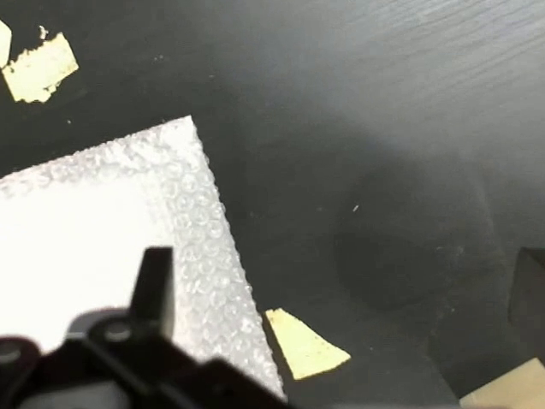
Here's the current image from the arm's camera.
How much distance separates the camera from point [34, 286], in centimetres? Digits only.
41.0
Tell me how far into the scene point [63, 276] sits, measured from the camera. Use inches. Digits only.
16.0
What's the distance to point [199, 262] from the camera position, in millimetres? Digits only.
397
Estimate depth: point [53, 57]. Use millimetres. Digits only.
389
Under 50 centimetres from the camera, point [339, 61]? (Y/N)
Y
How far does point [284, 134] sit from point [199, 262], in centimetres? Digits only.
9.7
